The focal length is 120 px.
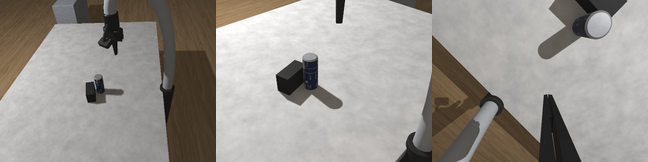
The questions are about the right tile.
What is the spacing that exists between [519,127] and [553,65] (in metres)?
1.13

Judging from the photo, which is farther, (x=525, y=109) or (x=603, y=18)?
(x=525, y=109)

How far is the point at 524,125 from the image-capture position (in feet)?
1.72

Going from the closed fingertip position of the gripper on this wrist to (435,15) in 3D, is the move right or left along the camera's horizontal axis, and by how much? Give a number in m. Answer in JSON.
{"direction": "left", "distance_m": 0.326}

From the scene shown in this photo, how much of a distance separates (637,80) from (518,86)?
42.4cm

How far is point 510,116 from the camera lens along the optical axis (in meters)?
1.28

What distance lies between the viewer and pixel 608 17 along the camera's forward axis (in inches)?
9.00

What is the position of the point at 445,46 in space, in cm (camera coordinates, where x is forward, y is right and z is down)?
(40.0, -32.0, -11.7)

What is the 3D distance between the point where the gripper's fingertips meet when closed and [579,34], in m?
0.26

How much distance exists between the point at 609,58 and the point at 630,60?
68 mm

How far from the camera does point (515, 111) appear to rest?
1.627ft

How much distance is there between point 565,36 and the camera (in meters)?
0.37

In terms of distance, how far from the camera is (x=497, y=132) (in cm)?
138.4

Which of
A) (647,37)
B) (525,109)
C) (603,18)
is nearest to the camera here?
(603,18)

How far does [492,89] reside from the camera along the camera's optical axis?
459 millimetres

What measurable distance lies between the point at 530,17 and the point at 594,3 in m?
0.17

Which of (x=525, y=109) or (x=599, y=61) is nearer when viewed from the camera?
(x=599, y=61)

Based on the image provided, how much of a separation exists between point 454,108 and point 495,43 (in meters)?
1.25

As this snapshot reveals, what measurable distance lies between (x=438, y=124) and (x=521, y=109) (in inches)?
57.59

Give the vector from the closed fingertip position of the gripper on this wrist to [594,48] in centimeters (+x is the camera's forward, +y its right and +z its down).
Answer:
(26.7, 16.6, -12.2)

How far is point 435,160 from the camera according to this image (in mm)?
1653

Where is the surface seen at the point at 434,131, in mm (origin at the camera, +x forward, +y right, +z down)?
(1427, -1270, 603)

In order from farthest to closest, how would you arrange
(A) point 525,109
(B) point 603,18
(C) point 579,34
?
1. (A) point 525,109
2. (C) point 579,34
3. (B) point 603,18

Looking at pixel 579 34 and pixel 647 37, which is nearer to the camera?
pixel 579 34

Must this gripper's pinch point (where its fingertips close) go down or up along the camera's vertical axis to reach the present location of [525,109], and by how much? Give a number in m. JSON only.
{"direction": "down", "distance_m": 0.100}

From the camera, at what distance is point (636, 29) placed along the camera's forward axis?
1.157 ft

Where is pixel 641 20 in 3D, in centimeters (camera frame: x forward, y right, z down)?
(34.3, 29.2, -17.6)
